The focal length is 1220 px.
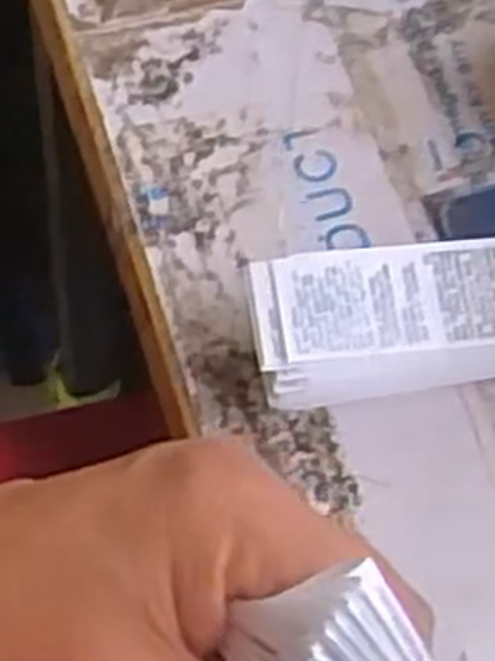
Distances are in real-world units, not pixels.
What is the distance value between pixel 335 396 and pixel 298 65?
0.115 meters

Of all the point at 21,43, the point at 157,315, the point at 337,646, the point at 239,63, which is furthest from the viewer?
the point at 21,43

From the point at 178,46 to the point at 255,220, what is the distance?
65mm

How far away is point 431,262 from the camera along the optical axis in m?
0.338

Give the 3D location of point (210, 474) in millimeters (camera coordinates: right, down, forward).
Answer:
(-7, 28, 233)

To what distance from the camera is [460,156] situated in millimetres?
384

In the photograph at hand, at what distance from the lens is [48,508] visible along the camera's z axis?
0.775 ft

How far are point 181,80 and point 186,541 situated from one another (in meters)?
0.197

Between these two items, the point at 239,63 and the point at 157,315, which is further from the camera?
the point at 239,63

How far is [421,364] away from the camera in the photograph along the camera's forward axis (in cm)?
33.2

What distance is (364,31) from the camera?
401mm

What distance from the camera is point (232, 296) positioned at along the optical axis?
1.174ft

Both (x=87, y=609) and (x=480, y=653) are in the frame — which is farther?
(x=480, y=653)

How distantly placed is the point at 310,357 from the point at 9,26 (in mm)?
627

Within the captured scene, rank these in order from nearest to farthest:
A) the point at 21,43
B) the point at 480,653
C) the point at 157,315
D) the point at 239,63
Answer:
the point at 480,653 < the point at 157,315 < the point at 239,63 < the point at 21,43

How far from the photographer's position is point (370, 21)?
0.403m

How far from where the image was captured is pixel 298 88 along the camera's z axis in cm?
38.9

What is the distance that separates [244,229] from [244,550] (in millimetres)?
157

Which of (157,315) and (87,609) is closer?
(87,609)

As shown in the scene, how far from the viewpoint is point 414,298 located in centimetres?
33.4

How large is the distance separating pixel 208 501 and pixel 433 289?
0.128m

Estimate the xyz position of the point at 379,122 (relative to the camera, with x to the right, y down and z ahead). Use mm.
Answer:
(40, -64, 387)

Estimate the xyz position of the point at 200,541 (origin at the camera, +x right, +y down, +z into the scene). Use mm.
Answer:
(-9, 39, 226)
